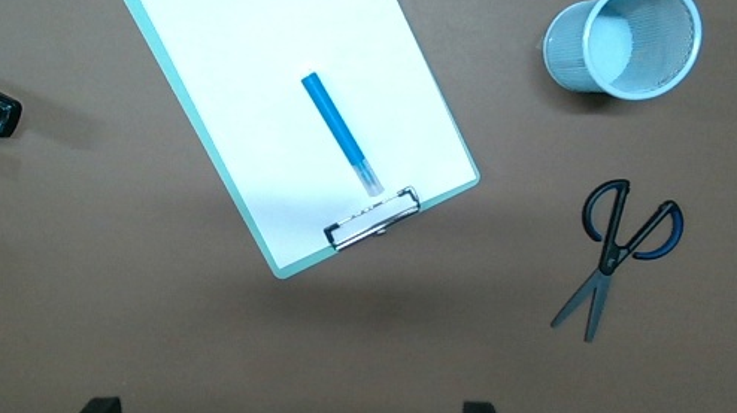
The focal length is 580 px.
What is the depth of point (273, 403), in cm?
59.7
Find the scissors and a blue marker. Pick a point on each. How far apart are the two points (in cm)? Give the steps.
Scissors: pixel (596, 285), depth ≈ 56.4 cm
Blue marker: pixel (321, 99), depth ≈ 53.1 cm
Difference in the image plane ≈ 32.1 cm
Depth difference = 56.4 − 53.1 = 3.3 cm
Straight-line distance = √(difference in the image plane² + depth difference²) = √(32.1² + 3.3²) = 32.3 cm
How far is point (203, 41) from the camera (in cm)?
53.4
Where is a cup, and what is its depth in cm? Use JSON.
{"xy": [625, 43], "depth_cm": 51.2}
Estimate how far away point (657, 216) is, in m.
0.55
